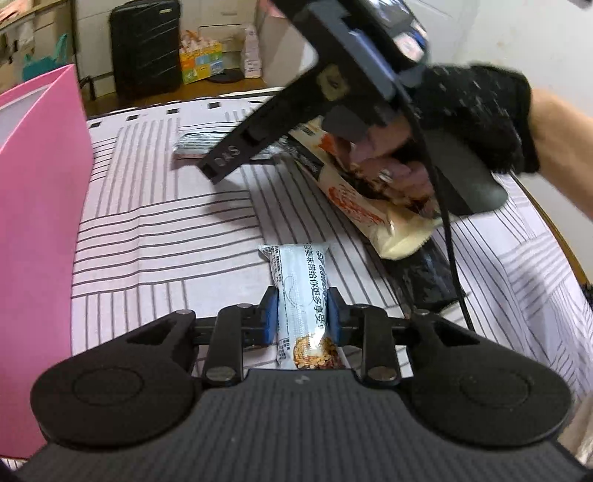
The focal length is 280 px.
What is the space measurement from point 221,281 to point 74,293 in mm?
111

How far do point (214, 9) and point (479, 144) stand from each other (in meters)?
1.637

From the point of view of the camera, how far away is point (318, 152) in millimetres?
216

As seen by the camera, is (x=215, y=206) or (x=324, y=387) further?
(x=215, y=206)

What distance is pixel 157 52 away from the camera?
0.993 metres

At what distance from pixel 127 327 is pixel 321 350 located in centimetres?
11.6

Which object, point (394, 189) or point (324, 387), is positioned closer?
point (324, 387)

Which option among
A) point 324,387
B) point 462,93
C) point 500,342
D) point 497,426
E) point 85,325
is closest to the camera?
point 497,426

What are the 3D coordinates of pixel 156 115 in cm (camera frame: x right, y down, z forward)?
(-17.8, -14.2, 29.1)

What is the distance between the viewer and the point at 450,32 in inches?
41.10

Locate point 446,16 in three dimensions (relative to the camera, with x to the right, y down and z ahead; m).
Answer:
(0.761, -1.111, 0.959)

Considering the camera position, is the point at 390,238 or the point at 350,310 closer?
the point at 350,310

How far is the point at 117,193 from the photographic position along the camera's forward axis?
203 mm

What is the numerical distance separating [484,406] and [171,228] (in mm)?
204

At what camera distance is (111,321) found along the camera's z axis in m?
0.138

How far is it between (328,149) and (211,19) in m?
1.537

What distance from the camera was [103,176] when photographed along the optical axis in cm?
21.3

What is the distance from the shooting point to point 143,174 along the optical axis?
0.221 m

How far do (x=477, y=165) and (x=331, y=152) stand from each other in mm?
116

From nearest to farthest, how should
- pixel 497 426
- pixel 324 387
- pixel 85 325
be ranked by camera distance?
pixel 497 426 → pixel 324 387 → pixel 85 325

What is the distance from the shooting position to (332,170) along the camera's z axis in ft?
0.667

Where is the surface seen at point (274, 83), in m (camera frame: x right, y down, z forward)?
(-0.133, -0.771, 1.312)

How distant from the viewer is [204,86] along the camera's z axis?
4.239 feet
